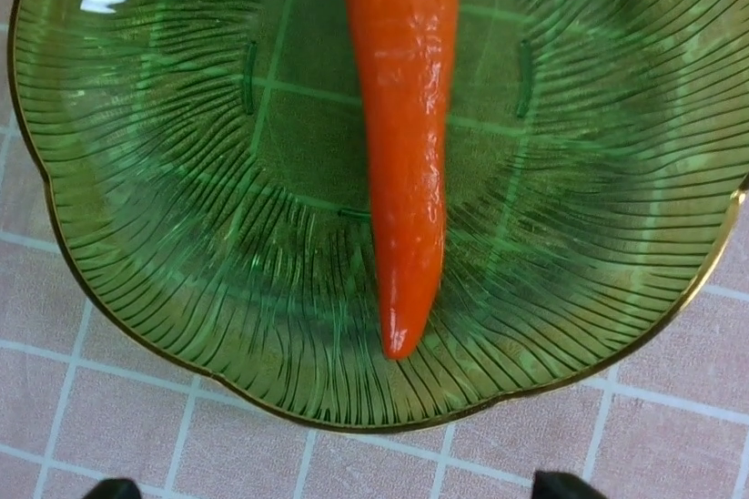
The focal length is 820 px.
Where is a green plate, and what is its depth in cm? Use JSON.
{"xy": [161, 207], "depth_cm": 30.9}
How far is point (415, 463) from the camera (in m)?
0.296
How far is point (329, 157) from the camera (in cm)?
30.7
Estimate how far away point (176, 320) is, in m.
0.290
